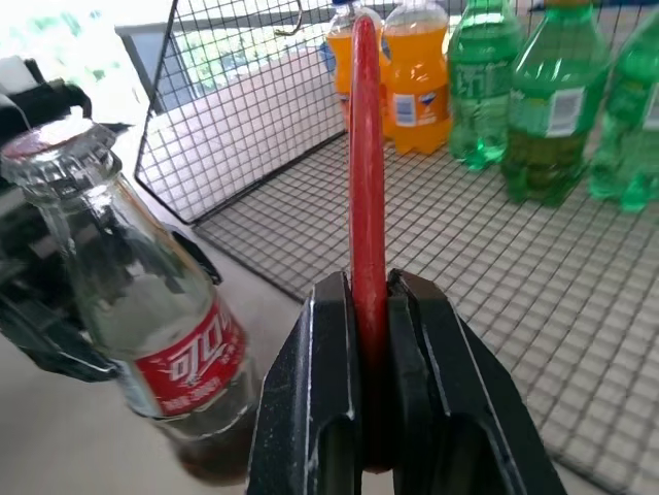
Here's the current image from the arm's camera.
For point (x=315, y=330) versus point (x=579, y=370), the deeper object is point (x=579, y=370).
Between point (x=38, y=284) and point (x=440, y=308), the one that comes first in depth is point (x=440, y=308).
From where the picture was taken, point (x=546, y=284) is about 26.2 centimeters away.
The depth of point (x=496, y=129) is 33.6 centimeters.
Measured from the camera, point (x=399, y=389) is 6.1 centimeters away.
